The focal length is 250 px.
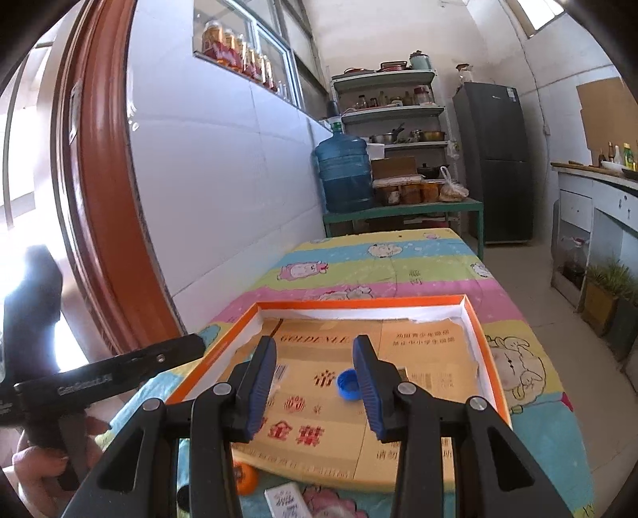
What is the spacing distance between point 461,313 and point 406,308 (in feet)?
0.246

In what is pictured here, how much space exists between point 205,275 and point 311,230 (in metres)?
0.642

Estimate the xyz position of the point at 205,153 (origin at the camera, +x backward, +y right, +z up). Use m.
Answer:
(-0.416, -0.226, 0.256)

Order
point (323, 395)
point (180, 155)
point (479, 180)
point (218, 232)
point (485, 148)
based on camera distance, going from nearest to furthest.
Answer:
1. point (323, 395)
2. point (180, 155)
3. point (218, 232)
4. point (485, 148)
5. point (479, 180)

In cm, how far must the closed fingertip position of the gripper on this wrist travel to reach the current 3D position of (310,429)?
11.1

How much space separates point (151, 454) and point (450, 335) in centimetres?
29.3

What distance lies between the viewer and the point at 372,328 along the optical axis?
1.000ft

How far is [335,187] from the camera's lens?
118.5 centimetres

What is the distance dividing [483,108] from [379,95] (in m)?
1.055

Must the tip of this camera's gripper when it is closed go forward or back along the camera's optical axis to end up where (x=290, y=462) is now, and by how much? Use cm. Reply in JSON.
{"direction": "forward", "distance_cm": 2.6}

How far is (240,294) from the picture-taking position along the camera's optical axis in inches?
20.34

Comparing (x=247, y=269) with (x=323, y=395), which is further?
(x=247, y=269)

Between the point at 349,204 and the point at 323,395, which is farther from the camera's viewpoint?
the point at 349,204

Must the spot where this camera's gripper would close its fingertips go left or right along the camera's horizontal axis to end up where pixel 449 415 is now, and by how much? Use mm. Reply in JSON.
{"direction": "right", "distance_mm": 44}

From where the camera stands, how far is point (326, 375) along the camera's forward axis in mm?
242

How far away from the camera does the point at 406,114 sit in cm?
180.9

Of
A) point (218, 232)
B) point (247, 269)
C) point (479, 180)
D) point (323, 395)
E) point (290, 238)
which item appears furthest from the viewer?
point (479, 180)

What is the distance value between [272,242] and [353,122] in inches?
79.58

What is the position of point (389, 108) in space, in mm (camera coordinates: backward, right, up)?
(-1715, 645, 1500)

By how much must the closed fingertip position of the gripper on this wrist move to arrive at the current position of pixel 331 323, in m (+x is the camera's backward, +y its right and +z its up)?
(-0.205, 0.020, -0.026)

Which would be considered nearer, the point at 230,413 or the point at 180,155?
the point at 230,413

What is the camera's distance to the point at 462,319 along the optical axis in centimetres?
26.6

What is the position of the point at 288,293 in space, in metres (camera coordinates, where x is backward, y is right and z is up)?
(-0.456, -0.053, -0.029)

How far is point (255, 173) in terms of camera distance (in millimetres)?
608

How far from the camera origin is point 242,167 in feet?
1.789

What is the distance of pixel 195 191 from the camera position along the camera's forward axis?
39.6cm

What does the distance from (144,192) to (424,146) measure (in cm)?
226.1
